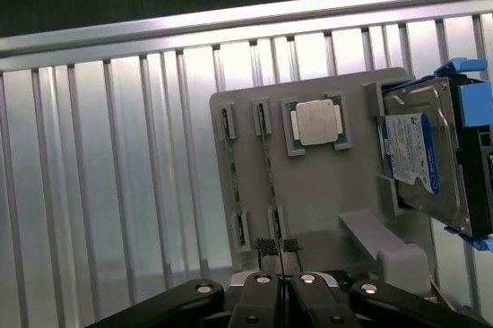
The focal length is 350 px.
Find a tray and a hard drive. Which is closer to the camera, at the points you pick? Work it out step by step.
Tray: pixel (333, 194), depth ≈ 36.4 cm
Hard drive: pixel (419, 160), depth ≈ 27.3 cm
Depths: 27.3 < 36.4
Closer to the camera: hard drive
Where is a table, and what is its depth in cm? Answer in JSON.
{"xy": [82, 194], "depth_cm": 37.6}
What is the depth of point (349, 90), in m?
0.367
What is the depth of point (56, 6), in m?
1.236
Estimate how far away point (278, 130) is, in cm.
36.5
